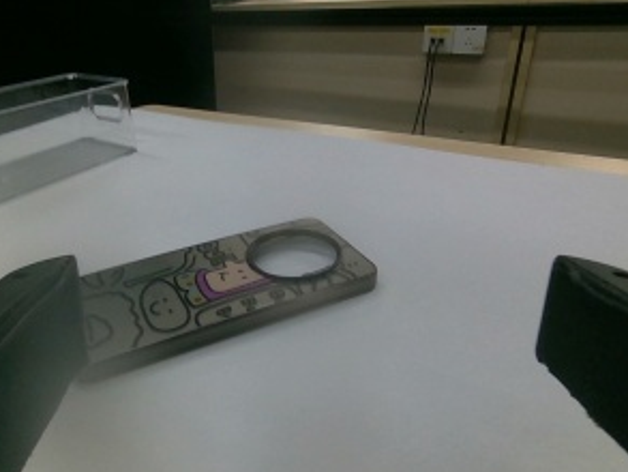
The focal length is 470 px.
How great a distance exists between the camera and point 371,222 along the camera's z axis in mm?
331

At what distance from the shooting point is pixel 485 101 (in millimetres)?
1474

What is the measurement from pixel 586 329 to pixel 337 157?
37.6cm

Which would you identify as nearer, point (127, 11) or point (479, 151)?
point (479, 151)

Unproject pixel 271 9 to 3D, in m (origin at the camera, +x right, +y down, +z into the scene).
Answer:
(-0.141, -0.730, 1.498)

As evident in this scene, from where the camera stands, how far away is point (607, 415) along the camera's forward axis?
8.1 centimetres

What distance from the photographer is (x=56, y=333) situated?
75 millimetres

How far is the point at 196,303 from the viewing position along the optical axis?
233 mm

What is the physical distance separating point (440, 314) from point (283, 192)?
18.1 centimetres

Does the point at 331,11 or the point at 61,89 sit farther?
the point at 331,11

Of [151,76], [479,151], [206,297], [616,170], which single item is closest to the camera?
[206,297]

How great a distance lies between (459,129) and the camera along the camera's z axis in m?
1.537

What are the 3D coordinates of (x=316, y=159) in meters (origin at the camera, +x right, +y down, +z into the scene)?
(0.001, -0.072, 0.442)

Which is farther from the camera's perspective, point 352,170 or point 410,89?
point 410,89

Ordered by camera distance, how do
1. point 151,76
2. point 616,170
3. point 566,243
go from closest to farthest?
point 566,243 < point 616,170 < point 151,76

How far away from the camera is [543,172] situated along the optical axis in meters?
0.405

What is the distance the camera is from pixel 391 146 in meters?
0.469

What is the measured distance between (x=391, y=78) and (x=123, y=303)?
145.6cm

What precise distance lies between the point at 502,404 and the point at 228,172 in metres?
0.303

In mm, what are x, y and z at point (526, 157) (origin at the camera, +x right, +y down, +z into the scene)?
(210, -78, 487)

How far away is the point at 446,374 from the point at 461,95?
4.689 ft

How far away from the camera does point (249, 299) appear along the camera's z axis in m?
0.235

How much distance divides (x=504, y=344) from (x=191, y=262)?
0.547 feet
